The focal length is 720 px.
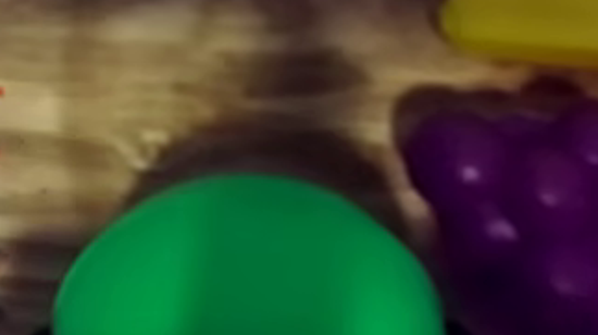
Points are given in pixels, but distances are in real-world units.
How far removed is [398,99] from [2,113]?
0.084m

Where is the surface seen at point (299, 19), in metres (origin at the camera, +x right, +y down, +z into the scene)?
(0.000, -0.031, 0.148)

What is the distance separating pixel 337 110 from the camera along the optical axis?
150mm

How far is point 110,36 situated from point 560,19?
8.9cm

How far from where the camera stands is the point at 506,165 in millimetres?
120

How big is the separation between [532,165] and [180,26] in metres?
0.076

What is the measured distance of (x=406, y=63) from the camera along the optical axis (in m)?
0.150

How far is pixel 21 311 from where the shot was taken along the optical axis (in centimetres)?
14.6

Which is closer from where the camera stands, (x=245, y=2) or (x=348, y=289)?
(x=348, y=289)

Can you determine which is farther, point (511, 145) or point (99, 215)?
point (99, 215)

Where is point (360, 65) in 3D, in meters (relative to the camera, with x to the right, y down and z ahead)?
(0.013, -0.021, 0.150)

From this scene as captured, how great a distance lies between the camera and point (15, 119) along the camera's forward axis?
0.468 ft

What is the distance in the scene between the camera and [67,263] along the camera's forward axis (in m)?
0.147

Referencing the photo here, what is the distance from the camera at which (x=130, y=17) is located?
14.5 cm

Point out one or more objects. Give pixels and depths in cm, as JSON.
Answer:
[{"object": "pear", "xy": [243, 322], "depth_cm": 9.6}]

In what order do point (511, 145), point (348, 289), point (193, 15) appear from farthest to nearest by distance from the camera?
point (193, 15) > point (511, 145) > point (348, 289)

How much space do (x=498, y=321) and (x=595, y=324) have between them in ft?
0.068

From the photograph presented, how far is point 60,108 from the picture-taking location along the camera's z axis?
5.67 inches
